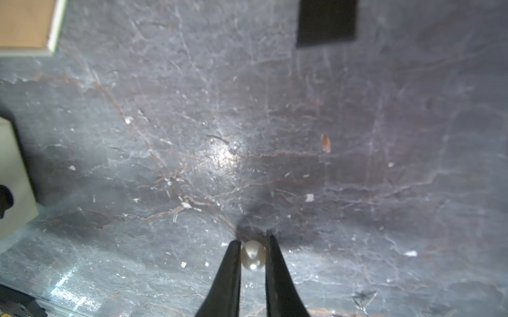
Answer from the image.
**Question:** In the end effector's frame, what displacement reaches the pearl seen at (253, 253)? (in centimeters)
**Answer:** Right 0.1 centimeters, up 0.3 centimeters, back 0.1 centimeters.

